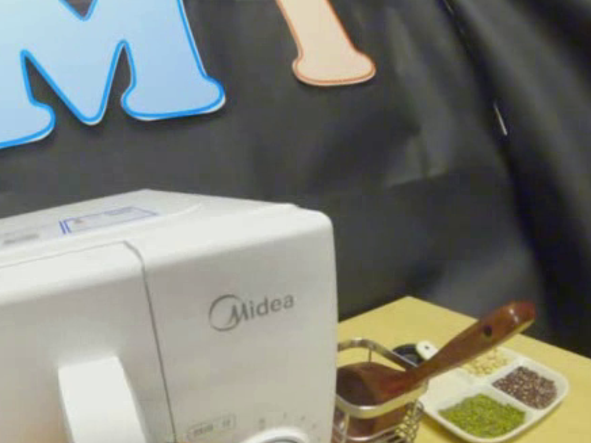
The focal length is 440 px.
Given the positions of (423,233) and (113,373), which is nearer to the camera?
(113,373)

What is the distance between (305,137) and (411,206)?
0.772 ft

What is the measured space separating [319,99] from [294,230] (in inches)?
22.38

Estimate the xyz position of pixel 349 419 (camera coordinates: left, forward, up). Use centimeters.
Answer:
(-5.1, 28.9, -15.8)

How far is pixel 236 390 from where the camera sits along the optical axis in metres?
0.149

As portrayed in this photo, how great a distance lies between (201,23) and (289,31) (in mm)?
155

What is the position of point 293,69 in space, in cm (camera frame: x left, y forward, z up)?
(-1.4, 66.0, 27.1)

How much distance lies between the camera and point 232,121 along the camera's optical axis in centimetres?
59.4

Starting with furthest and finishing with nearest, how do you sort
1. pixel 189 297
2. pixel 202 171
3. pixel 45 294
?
pixel 202 171
pixel 189 297
pixel 45 294

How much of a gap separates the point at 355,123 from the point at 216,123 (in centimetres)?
24.8

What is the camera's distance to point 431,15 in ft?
2.866

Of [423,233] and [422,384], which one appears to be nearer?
[422,384]

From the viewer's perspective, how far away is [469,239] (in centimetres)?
82.1

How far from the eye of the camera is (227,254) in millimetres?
140

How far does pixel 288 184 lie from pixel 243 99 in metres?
0.153

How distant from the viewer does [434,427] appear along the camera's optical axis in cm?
38.5

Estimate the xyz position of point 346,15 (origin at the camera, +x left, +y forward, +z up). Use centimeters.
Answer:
(-13.4, 74.8, 43.5)

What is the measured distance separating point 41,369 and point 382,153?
0.686m

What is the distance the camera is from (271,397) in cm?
16.0

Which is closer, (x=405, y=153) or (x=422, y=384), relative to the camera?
(x=422, y=384)

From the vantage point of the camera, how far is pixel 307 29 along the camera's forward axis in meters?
0.690

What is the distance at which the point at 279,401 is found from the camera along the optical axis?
0.534ft

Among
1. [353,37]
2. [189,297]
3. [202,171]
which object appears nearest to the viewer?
[189,297]
